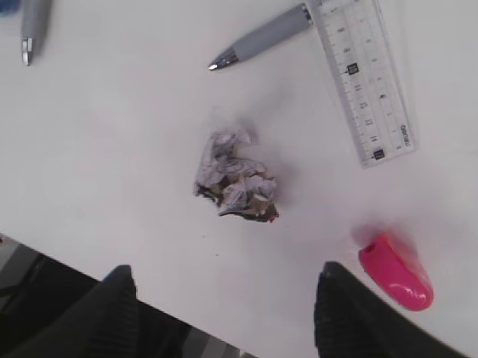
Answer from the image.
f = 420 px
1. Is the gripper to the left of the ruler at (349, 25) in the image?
yep
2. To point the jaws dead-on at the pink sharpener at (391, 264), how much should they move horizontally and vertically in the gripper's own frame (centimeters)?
right: 8.8 centimeters, down: 5.2 centimeters
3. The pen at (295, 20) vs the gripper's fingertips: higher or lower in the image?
higher
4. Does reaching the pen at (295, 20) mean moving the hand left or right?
right
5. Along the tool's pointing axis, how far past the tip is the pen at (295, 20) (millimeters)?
121 millimeters
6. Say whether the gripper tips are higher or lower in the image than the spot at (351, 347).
higher
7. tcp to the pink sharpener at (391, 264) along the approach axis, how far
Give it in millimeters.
79 millimeters
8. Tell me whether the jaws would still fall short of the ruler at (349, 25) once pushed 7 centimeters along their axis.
yep
